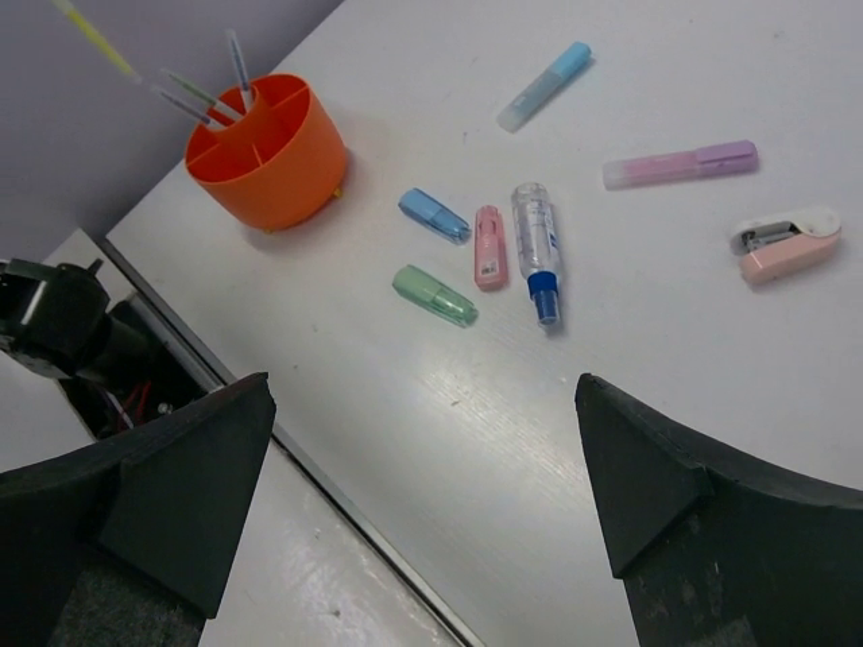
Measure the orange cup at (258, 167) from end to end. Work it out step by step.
True size ~ 13.6 cm
Edges: (218, 201), (325, 113)
Size in pixels = sqrt((325 - 218)**2 + (201 - 113)**2) = 139 px
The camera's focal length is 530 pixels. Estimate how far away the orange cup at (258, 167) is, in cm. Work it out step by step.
Depth = focal length * true size / size in pixels = 530 * 13.6 / 139 = 51.9 cm
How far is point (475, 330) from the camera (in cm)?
43.5
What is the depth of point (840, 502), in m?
0.062
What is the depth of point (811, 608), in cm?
5.8
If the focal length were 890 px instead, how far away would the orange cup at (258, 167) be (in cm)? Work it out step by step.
Depth = focal length * true size / size in pixels = 890 * 13.6 / 139 = 87.1 cm
